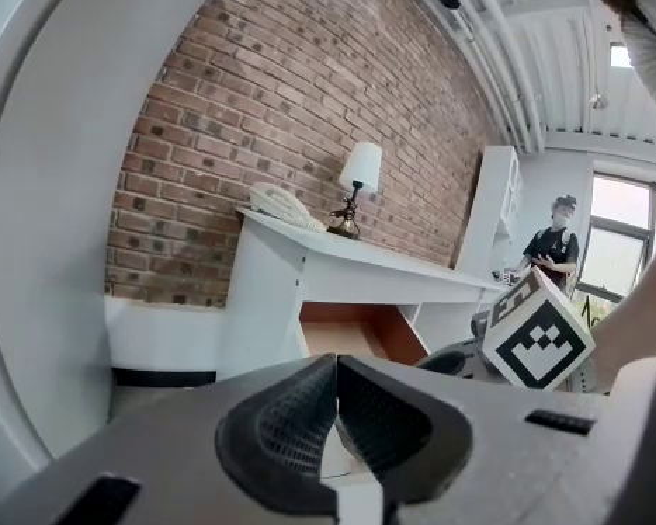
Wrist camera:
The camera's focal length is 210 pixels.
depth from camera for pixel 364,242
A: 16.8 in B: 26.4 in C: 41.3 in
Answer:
C: 41.3 in
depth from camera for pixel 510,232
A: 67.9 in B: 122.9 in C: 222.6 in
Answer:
A: 67.9 in
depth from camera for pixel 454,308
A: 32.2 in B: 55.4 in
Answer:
A: 32.2 in
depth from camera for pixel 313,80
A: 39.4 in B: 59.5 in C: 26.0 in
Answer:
C: 26.0 in
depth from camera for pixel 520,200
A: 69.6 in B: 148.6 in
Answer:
A: 69.6 in
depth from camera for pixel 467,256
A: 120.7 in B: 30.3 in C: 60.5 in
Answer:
C: 60.5 in
